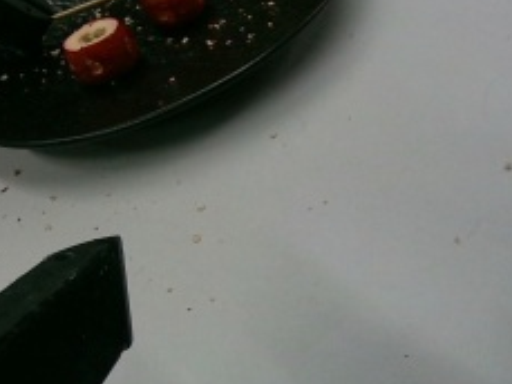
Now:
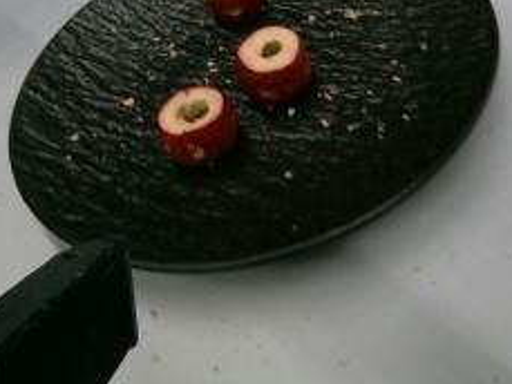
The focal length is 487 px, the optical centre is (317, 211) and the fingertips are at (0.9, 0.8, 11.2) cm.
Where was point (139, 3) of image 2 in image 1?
out of view
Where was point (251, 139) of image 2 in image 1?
[150, 62]
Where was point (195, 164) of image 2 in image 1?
[96, 81]
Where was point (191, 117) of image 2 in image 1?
[91, 38]
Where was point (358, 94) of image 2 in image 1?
[240, 20]
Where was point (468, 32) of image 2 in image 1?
out of view
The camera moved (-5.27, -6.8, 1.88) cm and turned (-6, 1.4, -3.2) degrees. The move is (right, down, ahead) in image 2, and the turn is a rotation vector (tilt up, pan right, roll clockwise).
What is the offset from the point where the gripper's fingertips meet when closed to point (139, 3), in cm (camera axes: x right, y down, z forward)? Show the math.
In image 1: out of view, so can't triangulate
Depth by eye: about 25.4 cm
Right of the camera: about -9.4 cm
Down from the camera: about -11.0 cm
Offset = (right, down, depth) - fingertips = (-9.4, -11.0, 25.4) - (0.9, 0.8, 11.2) = (-10.3, -11.8, 14.2) cm
Between the fingers? no
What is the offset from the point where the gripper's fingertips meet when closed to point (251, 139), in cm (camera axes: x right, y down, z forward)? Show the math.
In image 1: (150, 62)
Lens distortion: small
With the camera's turn undone = (150, 62) rotated by (6, -1.4, 3.2) degrees = (140, -7)
Disparity in y = -7 - 139 = -146 px
Pixels from centre = -7 - 211 = -218 px
Depth = (focal length * move down - pixels from centre * move ahead) / disparity = (487 * (-6.8) - (-218) * 1.88) / (-146) = (-3311.6 - (-409.84)) / (-146) = -2901.76 / (-146) = 19.9 cm
Right of the camera = (x - centre x) * depth / focal length = (251 - 317) * 19.9 / 487 = -2.7 cm
Down from the camera = (y - centre y) * depth / focal length = (139 - 211) * 19.9 / 487 = -2.9 cm
Offset = (right, down, depth) - fingertips = (-2.7, -2.9, 19.9) - (0.9, 0.8, 11.2) = (-3.6, -3.7, 8.7) cm
Between the fingers? no
